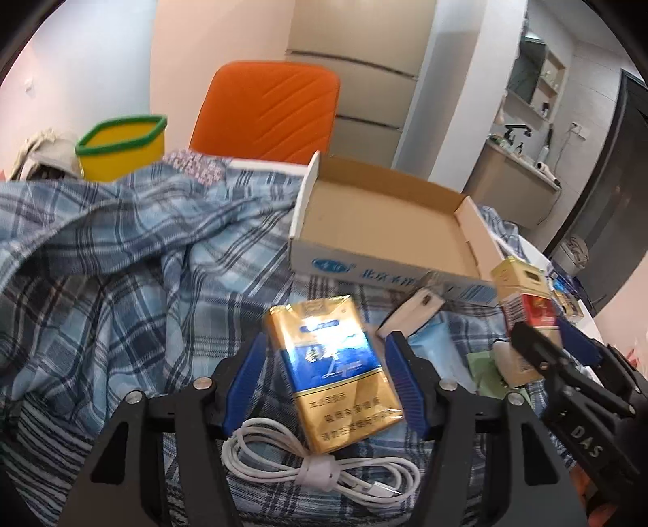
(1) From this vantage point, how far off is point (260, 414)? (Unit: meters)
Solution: 0.128 meters
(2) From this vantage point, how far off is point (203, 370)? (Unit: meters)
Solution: 0.148 meters
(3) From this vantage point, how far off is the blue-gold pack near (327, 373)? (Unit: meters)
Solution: 0.122 meters
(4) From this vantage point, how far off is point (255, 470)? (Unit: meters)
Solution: 0.100 meters
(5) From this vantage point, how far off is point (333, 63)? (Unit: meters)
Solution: 0.681 meters
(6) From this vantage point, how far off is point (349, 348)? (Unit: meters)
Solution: 0.134 meters
